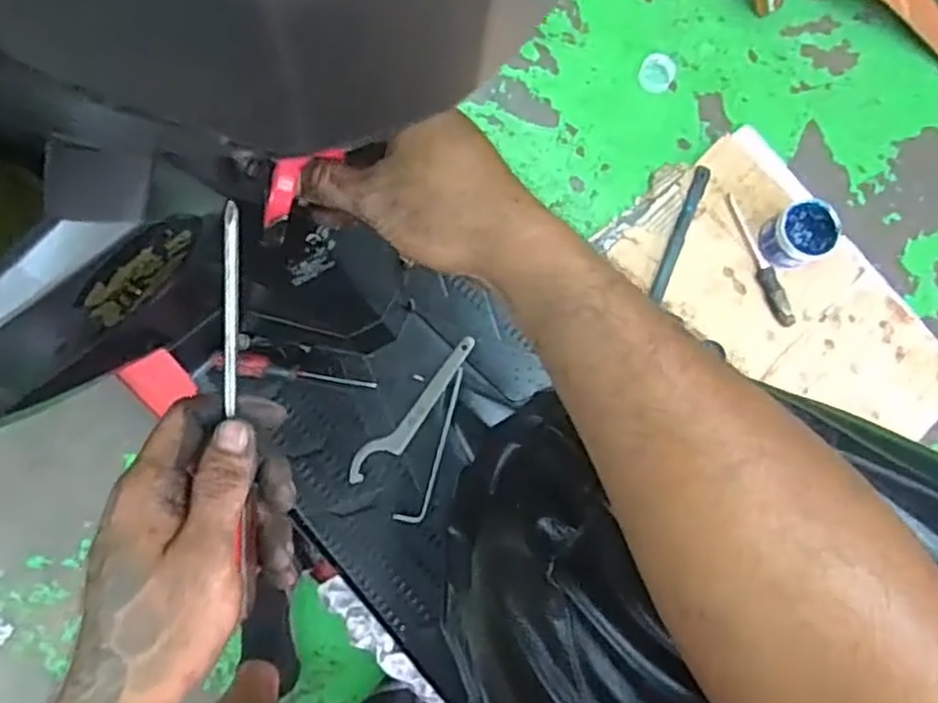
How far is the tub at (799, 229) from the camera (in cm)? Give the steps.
Opposite edges: (763, 255), (835, 213)
Physical span across the view: about 14.3 cm
Apparent span = sqrt((835 - 763)^2 + (255 - 213)^2) = 83 px
Focal length: about 720 px
Distance = focal length * physical span / apparent span = 720 * 14.3 / 83 = 124.0 cm
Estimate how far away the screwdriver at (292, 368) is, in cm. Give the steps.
Opposite edges: (214, 355), (372, 369)
Physical span across the view: about 16.0 cm
Apparent span = sqrt((372 - 214)^2 + (369 - 355)^2) = 159 px
Distance = focal length * physical span / apparent span = 720 * 16.0 / 159 = 72.5 cm
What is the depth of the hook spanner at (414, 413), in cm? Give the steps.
Opposite edges: (476, 342), (348, 481)
Physical span across the view: about 19.1 cm
Apparent span = sqrt((476 - 348)^2 + (481 - 342)^2) = 189 px
Distance = focal length * physical span / apparent span = 720 * 19.1 / 189 = 72.8 cm
